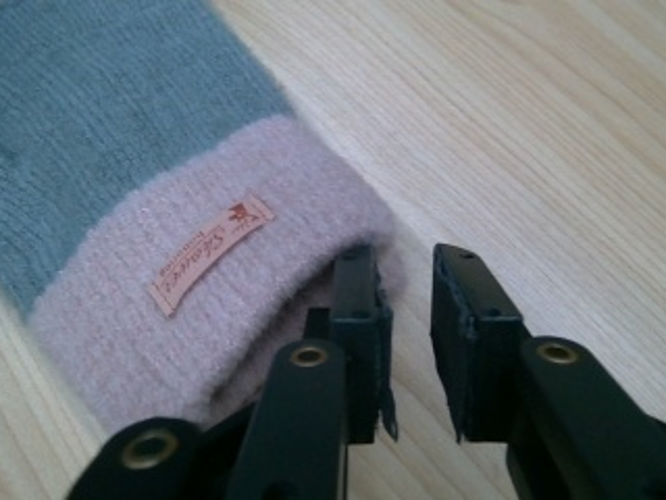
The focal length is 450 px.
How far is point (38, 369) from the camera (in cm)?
12.7
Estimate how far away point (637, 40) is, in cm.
17.9
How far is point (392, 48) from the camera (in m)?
0.17
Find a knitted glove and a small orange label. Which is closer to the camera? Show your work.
Knitted glove: at (125, 138), depth ≈ 14.0 cm
Small orange label: at (248, 215), depth ≈ 10.3 cm
Comparison: 10.3 < 14.0
Closer to the camera: small orange label
